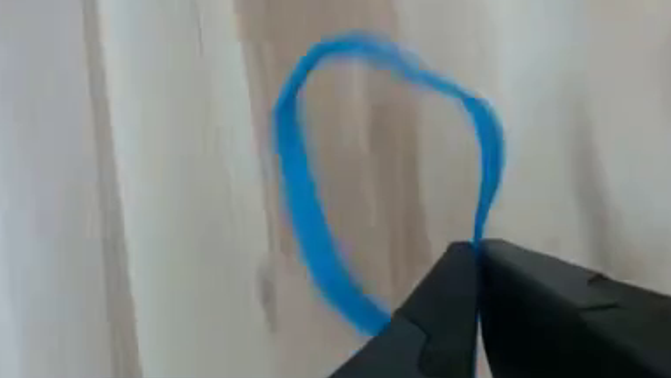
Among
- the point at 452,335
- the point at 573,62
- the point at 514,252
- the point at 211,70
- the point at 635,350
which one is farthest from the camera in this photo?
the point at 211,70

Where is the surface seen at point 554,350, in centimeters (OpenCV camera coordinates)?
(2.5, 1.8, 6.2)

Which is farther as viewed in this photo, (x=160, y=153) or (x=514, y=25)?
(x=160, y=153)

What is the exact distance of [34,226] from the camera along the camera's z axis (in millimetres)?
210

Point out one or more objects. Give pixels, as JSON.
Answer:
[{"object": "blue rubber band", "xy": [367, 170]}]

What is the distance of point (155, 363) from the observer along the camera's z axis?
0.199 m

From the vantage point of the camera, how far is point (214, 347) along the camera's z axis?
19.4 centimetres

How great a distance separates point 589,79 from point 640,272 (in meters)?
0.061

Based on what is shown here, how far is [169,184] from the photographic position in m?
0.198

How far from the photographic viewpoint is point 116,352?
203 mm

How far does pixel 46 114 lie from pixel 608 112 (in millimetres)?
187

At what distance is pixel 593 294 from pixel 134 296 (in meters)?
0.168

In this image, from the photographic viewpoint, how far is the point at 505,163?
0.564ft

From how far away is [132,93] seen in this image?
0.202 meters

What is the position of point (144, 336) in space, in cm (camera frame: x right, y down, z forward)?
(-6.2, 4.9, 20.0)

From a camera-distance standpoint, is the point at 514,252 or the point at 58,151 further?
the point at 58,151

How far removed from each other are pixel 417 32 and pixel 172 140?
8.9cm

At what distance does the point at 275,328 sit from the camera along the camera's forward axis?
190 mm
